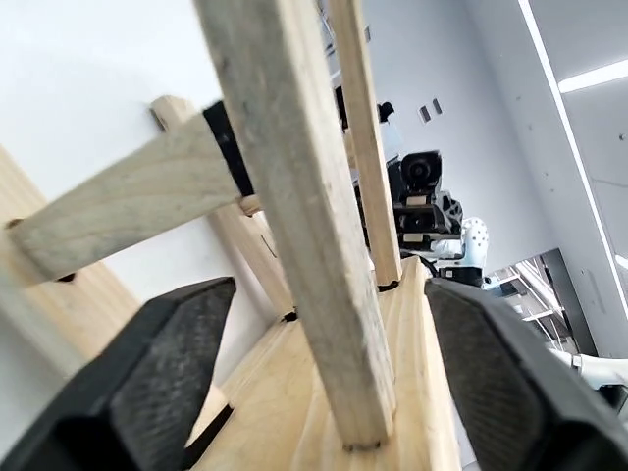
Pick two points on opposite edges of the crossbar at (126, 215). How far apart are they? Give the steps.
Real span ≈ 2.6 cm
Edge pixels: (104, 170), (139, 241)
Span in the image = √((139 - 104)² + (241 - 170)²) = 79 px
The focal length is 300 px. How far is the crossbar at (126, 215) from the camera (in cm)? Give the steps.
Depth = focal length × real span / span in the image = 300 × 2.6 / 79 = 9.9 cm
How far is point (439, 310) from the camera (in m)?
0.09
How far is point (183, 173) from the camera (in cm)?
9.1
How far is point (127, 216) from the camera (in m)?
0.10
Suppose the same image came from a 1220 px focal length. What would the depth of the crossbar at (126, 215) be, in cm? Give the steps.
Depth = focal length × real span / span in the image = 1220 × 2.6 / 79 = 40.2 cm
